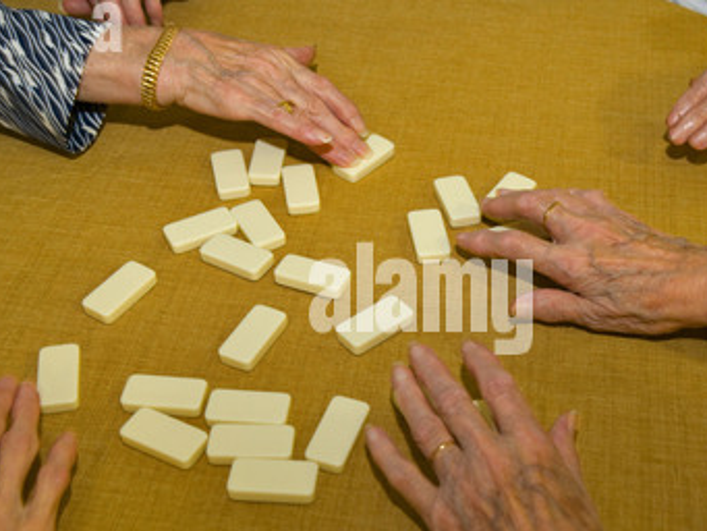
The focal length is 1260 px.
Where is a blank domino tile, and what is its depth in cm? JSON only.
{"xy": [272, 480], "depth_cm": 74.0}
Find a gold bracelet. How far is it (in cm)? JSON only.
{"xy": [156, 69], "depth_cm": 90.4}
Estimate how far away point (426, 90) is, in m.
0.980
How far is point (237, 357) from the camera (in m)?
0.796
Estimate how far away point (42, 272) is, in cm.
85.1
